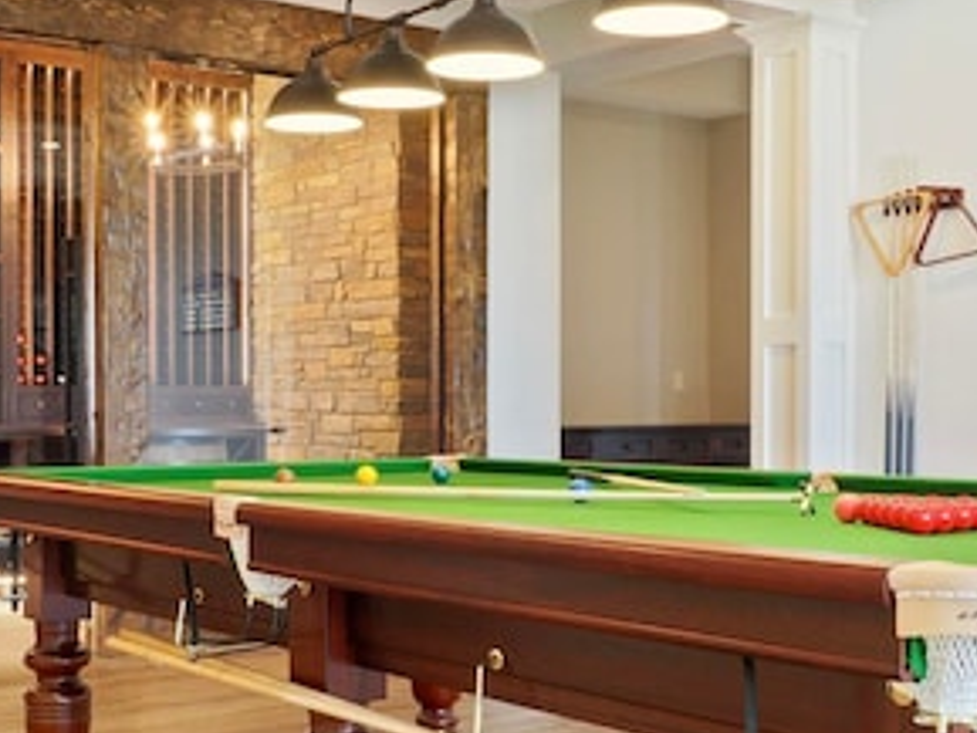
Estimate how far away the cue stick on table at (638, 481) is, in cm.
362.5
